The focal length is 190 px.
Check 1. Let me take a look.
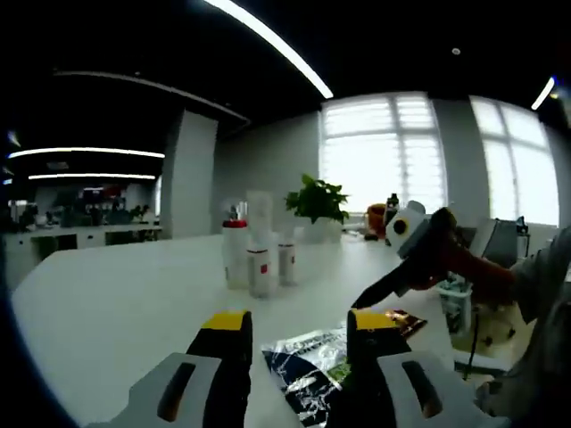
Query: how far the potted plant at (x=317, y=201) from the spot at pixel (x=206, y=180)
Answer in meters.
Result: 2.4
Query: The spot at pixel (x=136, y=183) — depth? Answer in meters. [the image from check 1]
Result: 3.6
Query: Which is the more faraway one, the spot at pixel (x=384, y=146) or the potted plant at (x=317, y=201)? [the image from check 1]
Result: spot at pixel (x=384, y=146)
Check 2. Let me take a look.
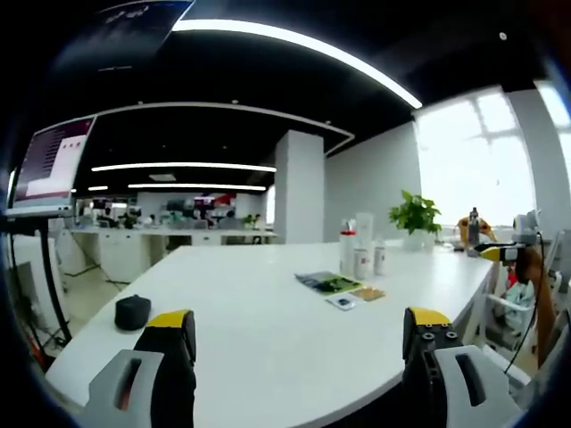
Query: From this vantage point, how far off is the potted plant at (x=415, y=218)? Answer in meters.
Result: 1.0
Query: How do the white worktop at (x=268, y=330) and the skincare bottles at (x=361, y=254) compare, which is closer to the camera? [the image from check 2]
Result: white worktop
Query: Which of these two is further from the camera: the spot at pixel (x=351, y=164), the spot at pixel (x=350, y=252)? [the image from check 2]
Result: spot at pixel (x=351, y=164)
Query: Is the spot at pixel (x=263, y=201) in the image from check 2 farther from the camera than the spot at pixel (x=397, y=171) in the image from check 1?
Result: Yes
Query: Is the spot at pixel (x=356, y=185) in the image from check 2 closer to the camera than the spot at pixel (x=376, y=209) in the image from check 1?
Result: No
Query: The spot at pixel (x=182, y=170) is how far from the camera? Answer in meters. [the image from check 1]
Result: 2.4
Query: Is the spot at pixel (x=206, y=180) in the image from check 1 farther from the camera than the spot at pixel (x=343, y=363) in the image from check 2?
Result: Yes
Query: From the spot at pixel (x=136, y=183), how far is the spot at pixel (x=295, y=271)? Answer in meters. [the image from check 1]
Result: 5.3
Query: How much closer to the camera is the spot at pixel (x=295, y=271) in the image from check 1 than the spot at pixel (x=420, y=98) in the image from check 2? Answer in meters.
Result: 1.3
